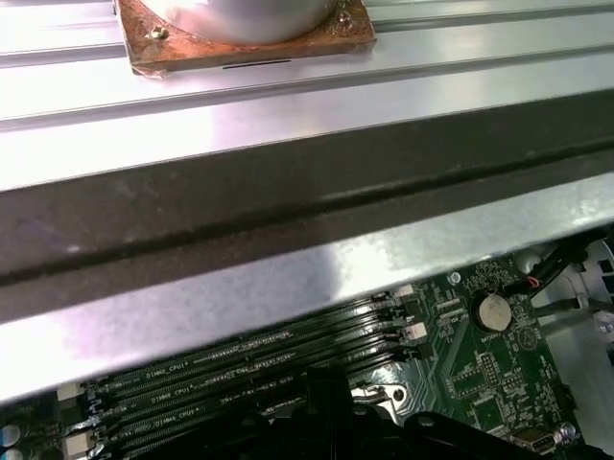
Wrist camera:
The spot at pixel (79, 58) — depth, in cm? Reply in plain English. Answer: The z-distance from the camera to the spot at pixel (79, 58) is 21.8cm.
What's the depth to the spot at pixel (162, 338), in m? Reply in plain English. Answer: The range from the camera to the spot at pixel (162, 338) is 0.035m.
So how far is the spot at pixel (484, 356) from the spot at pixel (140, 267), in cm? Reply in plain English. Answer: The spot at pixel (140, 267) lies at a distance from the spot at pixel (484, 356) of about 21.0cm.
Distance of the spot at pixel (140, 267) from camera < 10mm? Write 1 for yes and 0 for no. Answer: 0
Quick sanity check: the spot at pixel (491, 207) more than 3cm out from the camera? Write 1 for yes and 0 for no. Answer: 1
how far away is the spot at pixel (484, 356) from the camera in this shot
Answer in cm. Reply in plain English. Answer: The distance from the camera to the spot at pixel (484, 356) is 20.3cm.
